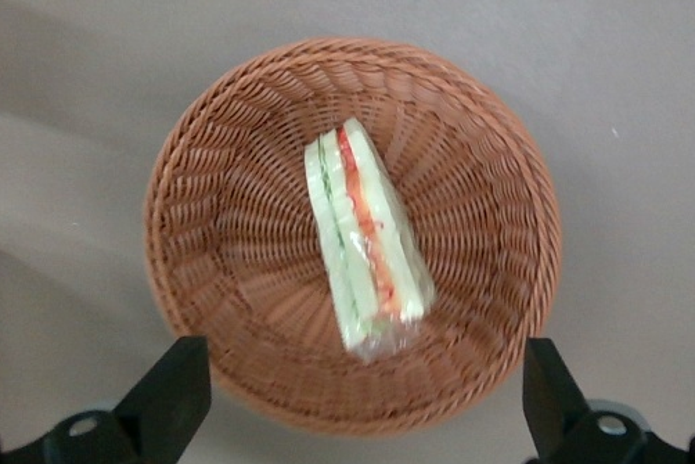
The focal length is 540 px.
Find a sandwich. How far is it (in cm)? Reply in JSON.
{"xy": [363, 244], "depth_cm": 32.7}
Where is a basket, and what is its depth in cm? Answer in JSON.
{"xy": [229, 291], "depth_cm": 42.7}
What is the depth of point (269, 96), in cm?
37.4
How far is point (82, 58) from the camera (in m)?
0.403
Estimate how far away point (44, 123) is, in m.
0.414
